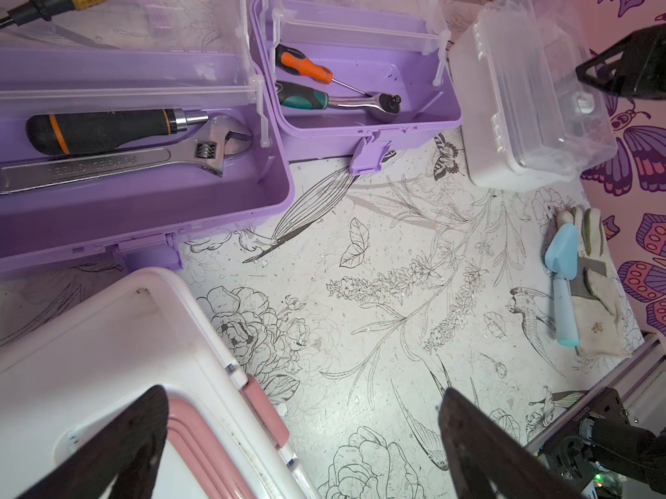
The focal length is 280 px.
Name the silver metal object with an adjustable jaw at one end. An adjustable wrench.
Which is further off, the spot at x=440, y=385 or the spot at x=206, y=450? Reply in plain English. Measured from the camera, the farther of the spot at x=440, y=385 and the spot at x=206, y=450 is the spot at x=440, y=385.
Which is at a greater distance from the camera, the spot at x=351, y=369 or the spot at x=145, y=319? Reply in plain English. Comparing the spot at x=145, y=319 and the spot at x=351, y=369, the more distant object is the spot at x=351, y=369.
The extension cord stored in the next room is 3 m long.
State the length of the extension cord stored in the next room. The extension cord is 3 m long.
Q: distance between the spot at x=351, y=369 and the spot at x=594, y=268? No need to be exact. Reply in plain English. The direct distance between the spot at x=351, y=369 and the spot at x=594, y=268 works out to 53 centimeters.
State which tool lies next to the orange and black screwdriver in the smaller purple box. A ratchet with a green and black handle lies next to the screwdriver.
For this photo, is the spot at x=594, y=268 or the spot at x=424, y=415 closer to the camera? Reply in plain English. From the camera's viewpoint, the closer of the spot at x=594, y=268 and the spot at x=424, y=415 is the spot at x=424, y=415.
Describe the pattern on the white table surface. The white surface is covered with dark line drawings of flowers, leaves and birds.
